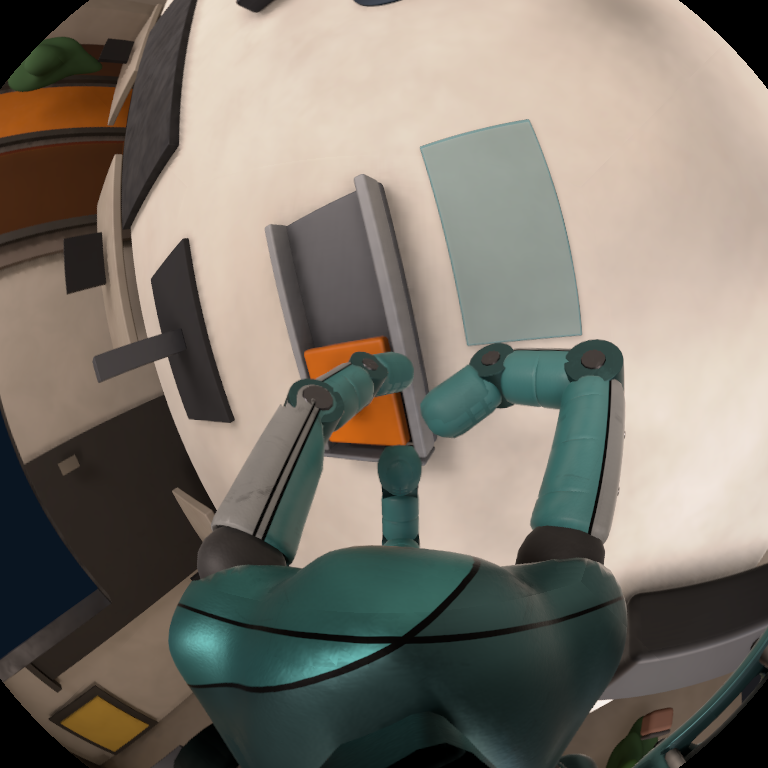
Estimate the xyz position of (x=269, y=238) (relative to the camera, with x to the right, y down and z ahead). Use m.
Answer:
(-0.083, -0.105, 0.182)

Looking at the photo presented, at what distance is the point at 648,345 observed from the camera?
0.383 feet

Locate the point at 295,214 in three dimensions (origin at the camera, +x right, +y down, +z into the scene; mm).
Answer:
(-69, -133, 195)

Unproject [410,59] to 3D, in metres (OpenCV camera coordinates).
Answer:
(0.018, -0.223, 0.109)

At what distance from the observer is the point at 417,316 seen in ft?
0.593

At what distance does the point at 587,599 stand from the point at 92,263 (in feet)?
5.581

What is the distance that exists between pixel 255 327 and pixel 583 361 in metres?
0.264

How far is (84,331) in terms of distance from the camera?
1061 millimetres

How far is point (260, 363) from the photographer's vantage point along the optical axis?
270mm

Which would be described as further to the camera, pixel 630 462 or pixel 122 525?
pixel 122 525

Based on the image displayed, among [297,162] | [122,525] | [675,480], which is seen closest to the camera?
[675,480]

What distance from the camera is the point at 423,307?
6.96 inches

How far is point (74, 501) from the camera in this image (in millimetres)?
877

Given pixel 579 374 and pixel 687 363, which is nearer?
pixel 579 374

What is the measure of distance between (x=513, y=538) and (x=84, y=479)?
2019mm

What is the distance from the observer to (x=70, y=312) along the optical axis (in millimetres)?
964

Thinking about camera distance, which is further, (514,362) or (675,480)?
(675,480)

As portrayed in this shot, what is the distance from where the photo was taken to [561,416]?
0.213ft

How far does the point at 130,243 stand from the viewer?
1.273 meters

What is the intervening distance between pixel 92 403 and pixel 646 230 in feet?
7.014

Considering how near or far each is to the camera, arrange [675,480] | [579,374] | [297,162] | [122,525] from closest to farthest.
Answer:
[579,374]
[675,480]
[297,162]
[122,525]

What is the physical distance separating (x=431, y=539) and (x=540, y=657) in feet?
0.833

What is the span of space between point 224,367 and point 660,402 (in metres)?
0.402
